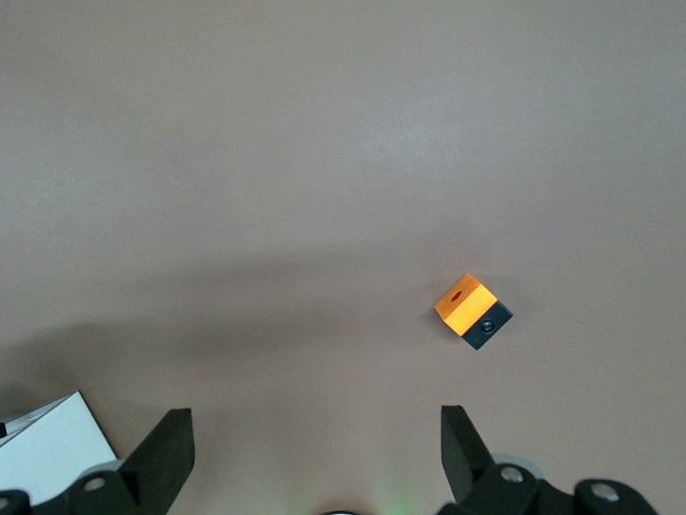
Depth to the spot at pixel (x=473, y=362), please. In millimetres, please. No need to be exact.
Answer: ~659 millimetres
Depth to the spot at pixel (x=628, y=455), please. In millimetres, please. No need to be exact.
Answer: ~679 millimetres
Depth to the spot at pixel (x=27, y=142), please. In millimetres, please. No need to be exact.
Answer: ~618 millimetres
Depth to the spot at pixel (x=578, y=402), please. In millimetres, please. No need to be exact.
Answer: ~665 millimetres
Depth to the spot at pixel (x=308, y=301), please. In millimetres, please. No need to be exact.
Answer: ~649 millimetres
Depth to the spot at pixel (x=387, y=48), please. In millimetres, please. No need to be exact.
Answer: ~581 millimetres
camera to the spot at pixel (x=285, y=240) distance pls
In millimetres, please. No need to be exact.
Answer: ~633 millimetres
How far is the spot at pixel (x=308, y=301) away from the spot at pixel (x=578, y=402), in millimetres? No need to be exact.
Answer: ~460 millimetres
